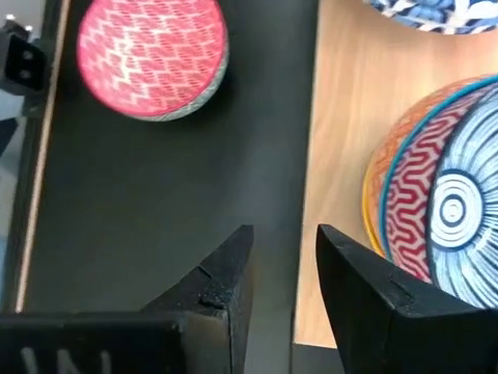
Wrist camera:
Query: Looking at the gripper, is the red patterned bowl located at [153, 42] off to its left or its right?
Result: left
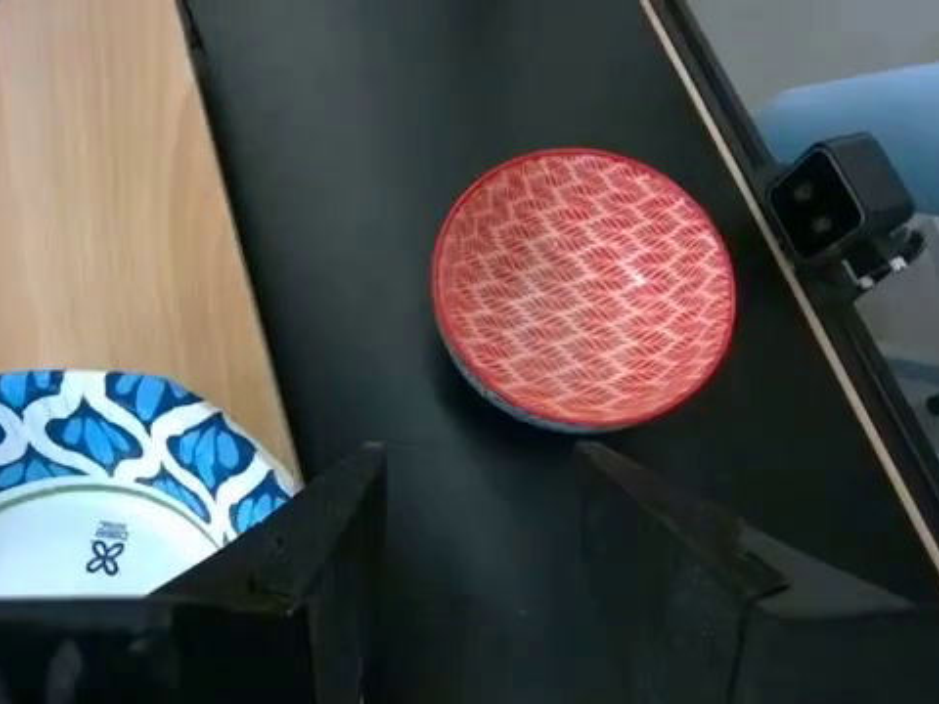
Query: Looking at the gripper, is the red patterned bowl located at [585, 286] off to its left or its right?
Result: right
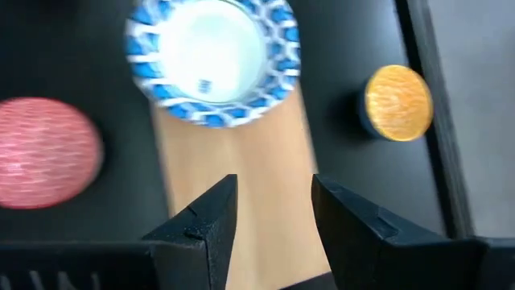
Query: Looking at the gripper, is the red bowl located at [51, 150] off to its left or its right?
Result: left
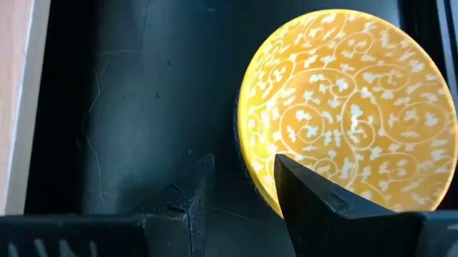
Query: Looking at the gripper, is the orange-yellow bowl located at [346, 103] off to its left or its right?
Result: right
